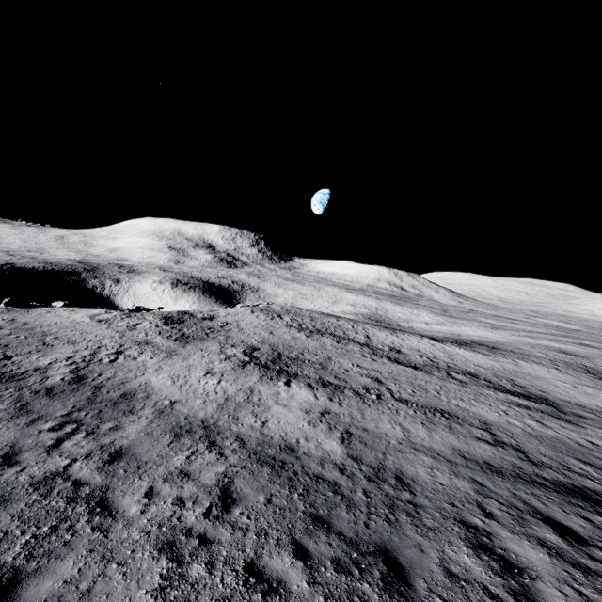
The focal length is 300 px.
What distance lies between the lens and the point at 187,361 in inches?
824

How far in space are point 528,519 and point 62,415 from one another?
52.4 ft

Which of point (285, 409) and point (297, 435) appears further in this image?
point (285, 409)

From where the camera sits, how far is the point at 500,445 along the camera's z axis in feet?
45.9

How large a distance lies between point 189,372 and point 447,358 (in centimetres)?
2913

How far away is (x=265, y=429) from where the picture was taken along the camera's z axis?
1277cm

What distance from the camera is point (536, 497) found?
9.88 metres

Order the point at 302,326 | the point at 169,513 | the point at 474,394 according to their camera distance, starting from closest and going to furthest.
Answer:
the point at 169,513 → the point at 474,394 → the point at 302,326

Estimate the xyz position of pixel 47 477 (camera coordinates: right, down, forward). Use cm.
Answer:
(-672, 468, 798)

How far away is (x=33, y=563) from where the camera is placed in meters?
5.40

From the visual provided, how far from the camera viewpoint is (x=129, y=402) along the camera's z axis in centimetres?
1360

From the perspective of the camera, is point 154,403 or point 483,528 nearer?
point 483,528

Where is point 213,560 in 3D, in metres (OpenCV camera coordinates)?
(-1.70, 5.00, 5.81)

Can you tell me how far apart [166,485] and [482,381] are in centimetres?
2773

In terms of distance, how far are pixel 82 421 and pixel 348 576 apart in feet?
35.1

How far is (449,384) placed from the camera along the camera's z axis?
2430 centimetres

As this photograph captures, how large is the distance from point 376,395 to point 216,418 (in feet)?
33.2

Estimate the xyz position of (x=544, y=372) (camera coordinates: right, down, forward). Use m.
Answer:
(28.27, 8.37, 35.00)

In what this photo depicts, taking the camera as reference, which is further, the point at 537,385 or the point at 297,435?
the point at 537,385

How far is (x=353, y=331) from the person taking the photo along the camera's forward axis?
43.8m

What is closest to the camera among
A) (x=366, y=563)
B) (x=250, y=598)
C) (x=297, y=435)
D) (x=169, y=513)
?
(x=250, y=598)

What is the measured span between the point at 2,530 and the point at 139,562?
122 inches

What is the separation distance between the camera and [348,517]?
24.9 feet
